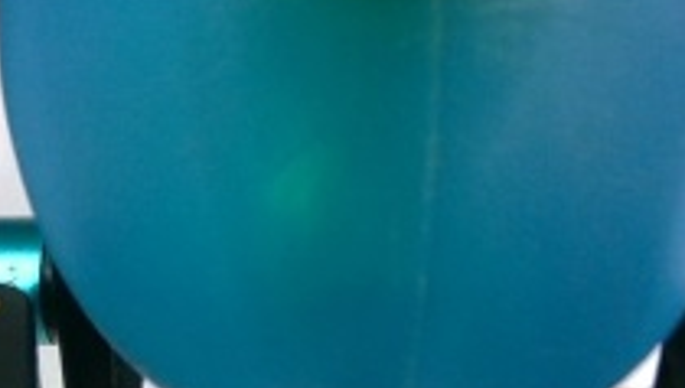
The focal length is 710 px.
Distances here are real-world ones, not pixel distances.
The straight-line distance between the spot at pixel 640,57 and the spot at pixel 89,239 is 48 millimeters.
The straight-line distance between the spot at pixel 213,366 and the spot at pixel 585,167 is 36 millimeters.
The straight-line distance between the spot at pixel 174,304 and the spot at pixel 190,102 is 19 millimeters.
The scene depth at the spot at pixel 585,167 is 59 millimeters.
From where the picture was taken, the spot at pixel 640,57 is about 57 millimeters away.
